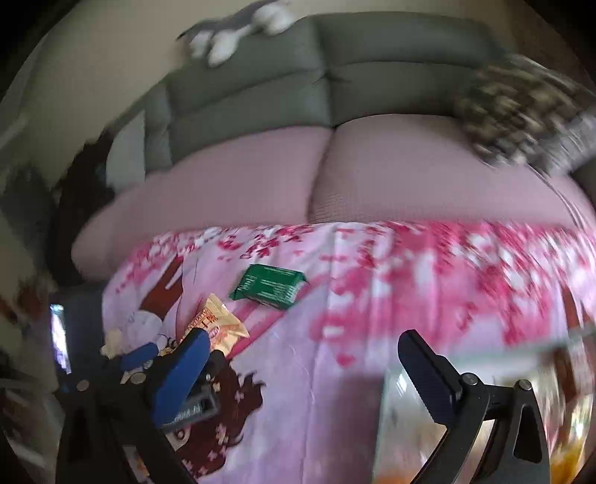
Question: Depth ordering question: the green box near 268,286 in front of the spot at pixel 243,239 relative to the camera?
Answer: yes

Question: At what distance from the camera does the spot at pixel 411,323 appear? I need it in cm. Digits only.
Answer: 19.2

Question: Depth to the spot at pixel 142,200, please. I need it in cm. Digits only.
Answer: 64.7

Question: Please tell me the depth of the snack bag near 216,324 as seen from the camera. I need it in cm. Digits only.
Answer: 21.3

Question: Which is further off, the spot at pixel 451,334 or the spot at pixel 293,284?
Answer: spot at pixel 293,284

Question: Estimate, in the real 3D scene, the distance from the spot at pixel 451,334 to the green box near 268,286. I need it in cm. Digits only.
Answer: 19.1

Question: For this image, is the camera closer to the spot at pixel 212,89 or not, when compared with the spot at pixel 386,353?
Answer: no

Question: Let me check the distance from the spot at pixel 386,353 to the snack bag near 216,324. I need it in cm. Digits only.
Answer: 16.4

